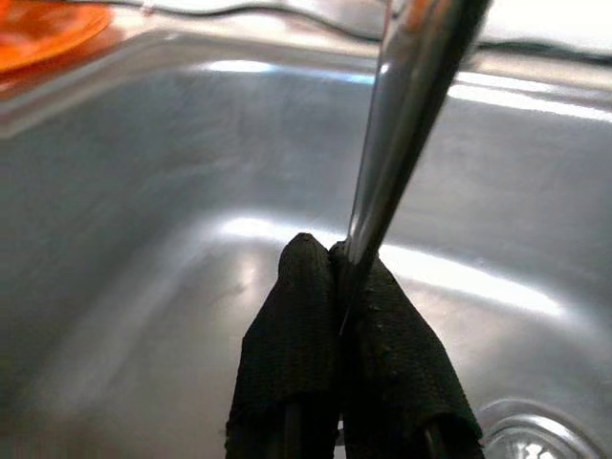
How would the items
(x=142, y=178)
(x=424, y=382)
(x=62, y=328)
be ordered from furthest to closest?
(x=142, y=178) > (x=62, y=328) > (x=424, y=382)

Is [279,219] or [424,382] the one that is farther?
[279,219]

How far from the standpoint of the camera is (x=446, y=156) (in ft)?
1.024

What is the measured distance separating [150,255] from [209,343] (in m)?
0.092

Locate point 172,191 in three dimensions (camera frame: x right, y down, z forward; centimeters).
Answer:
(-11.5, -2.9, 33.4)

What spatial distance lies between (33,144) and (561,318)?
0.423 meters

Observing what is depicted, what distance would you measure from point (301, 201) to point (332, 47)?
0.141 meters

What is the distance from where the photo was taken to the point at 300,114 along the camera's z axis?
1.051ft

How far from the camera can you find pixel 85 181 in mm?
259

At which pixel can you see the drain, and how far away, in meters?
[536, 442], 0.289 meters

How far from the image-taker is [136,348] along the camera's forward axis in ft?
0.997

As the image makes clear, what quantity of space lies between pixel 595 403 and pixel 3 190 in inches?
17.16

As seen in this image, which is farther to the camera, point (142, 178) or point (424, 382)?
point (142, 178)

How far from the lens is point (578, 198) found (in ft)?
0.971

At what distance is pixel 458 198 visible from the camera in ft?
1.084

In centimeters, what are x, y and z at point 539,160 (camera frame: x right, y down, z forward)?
(18.0, -5.0, 29.2)

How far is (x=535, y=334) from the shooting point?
34.2cm

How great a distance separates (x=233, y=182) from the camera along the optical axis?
1.183ft
